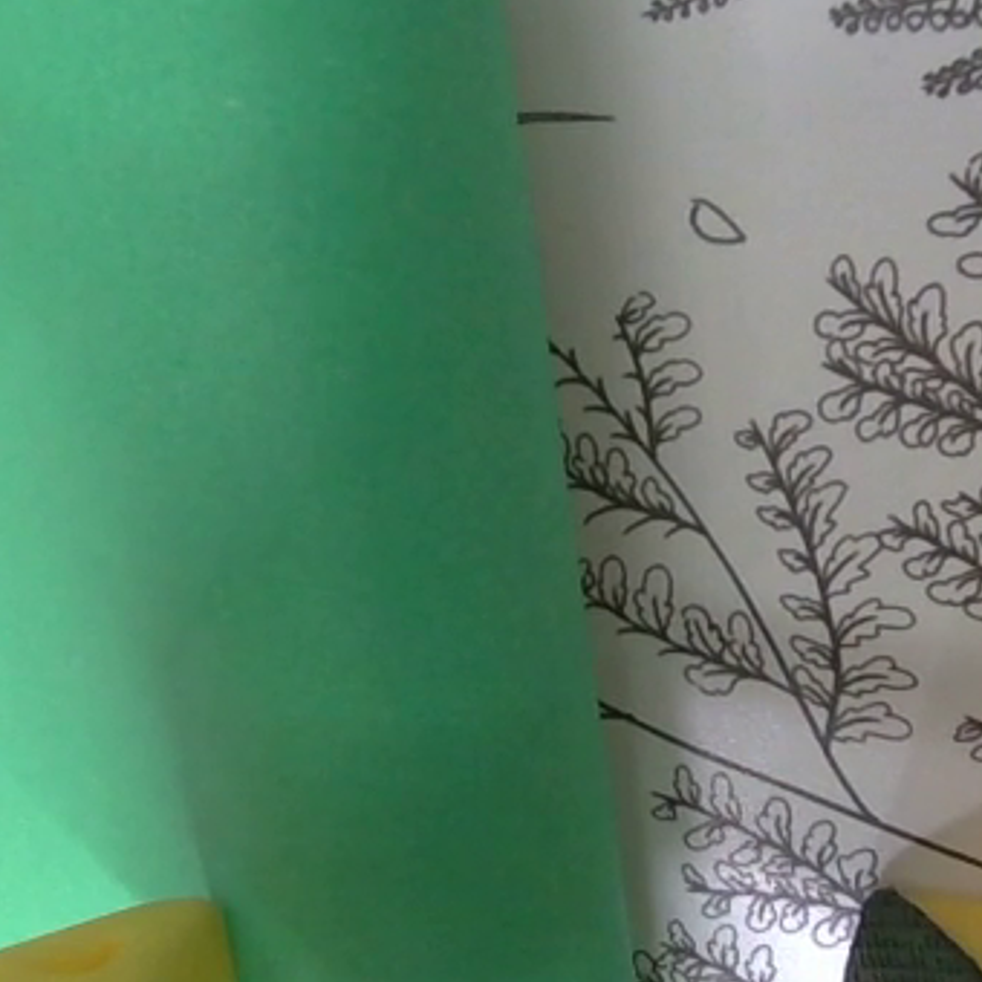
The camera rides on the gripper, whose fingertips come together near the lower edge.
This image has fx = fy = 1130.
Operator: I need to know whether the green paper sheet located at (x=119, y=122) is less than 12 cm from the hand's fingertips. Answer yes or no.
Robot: yes
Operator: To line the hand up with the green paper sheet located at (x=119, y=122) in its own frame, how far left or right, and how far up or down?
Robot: left 3.0 cm, then up 6.4 cm
